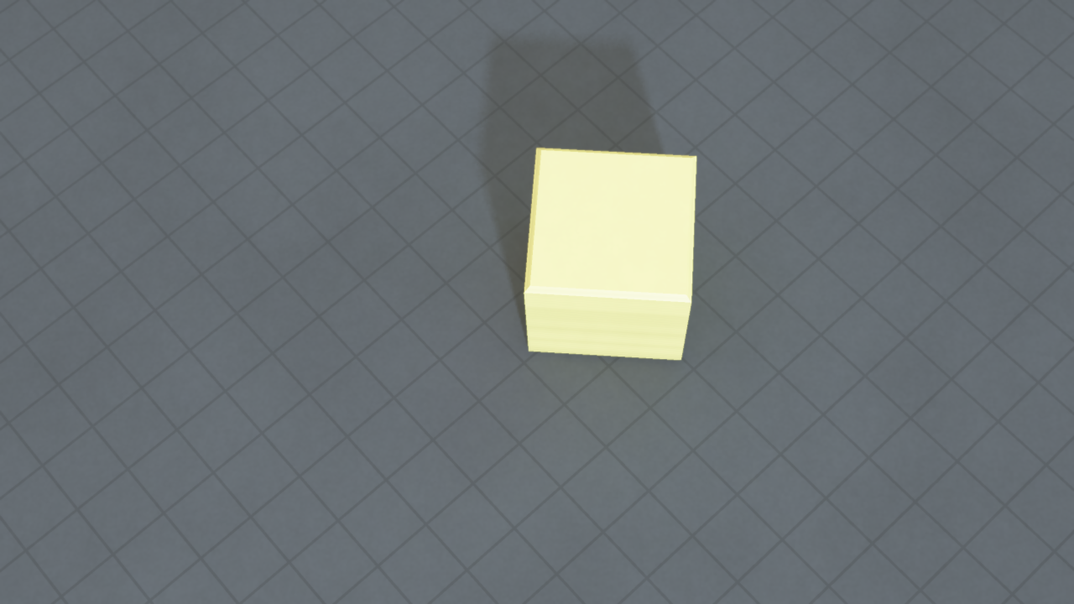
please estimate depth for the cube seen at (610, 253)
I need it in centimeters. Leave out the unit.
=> 23.7
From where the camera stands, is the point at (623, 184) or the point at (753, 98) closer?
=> point at (623, 184)
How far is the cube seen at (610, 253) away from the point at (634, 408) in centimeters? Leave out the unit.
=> 3.3
